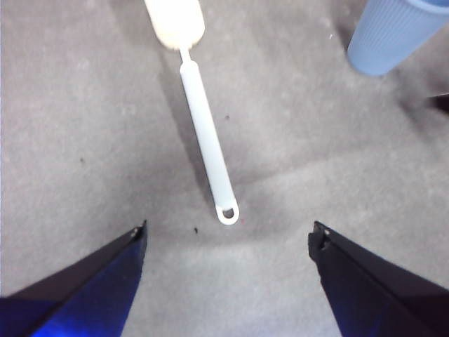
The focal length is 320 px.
[request] Depth reading at the sky-blue ribbed cup at (x=393, y=27)? Use inches. Just the number.
[reply] 11.4
[request] Left or right: which way must the jaws travel to line up with the sky-blue ribbed cup at (x=393, y=27)?
[reply] right
